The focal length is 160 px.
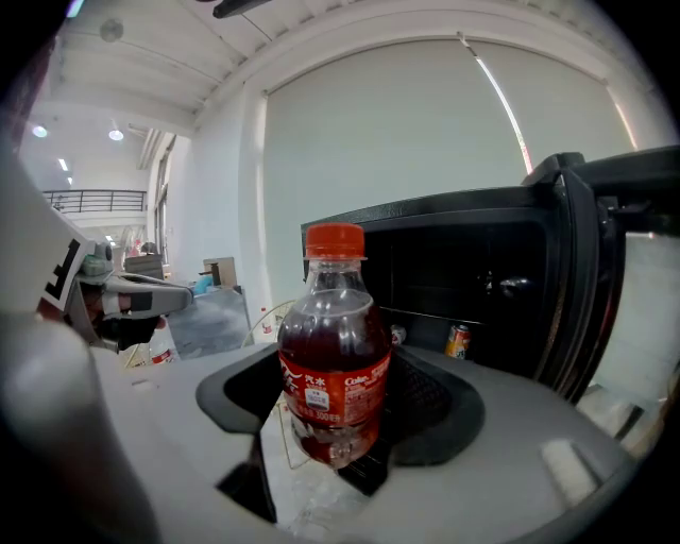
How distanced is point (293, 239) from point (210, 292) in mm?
619

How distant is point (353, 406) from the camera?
0.062 metres

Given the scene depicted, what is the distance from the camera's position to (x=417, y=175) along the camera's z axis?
68.8 centimetres

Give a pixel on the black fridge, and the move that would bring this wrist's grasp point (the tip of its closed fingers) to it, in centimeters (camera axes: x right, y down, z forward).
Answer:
(456, 286), offset (33.7, 0.1, 27.8)

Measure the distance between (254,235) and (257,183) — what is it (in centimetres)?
42.0

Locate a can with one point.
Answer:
(459,341)

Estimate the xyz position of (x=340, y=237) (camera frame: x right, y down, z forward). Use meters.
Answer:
(0.002, -0.013, 0.068)

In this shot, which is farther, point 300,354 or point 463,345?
point 463,345

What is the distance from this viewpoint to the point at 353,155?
810 millimetres

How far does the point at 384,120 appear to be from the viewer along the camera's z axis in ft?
2.286

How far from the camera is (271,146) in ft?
3.435

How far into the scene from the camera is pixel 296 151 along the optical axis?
37.72 inches

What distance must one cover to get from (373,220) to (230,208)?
1214 mm

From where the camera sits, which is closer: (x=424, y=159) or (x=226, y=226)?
(x=424, y=159)

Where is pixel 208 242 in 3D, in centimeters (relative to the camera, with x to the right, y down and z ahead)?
(-111.2, -21.1, 118.6)

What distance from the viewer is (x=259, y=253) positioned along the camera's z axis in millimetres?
1152

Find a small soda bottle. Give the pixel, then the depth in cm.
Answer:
[332, 361], 5.9 cm

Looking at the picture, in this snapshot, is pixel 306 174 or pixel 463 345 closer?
pixel 463 345

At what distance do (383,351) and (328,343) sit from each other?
2.6cm

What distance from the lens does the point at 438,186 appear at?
0.652 metres
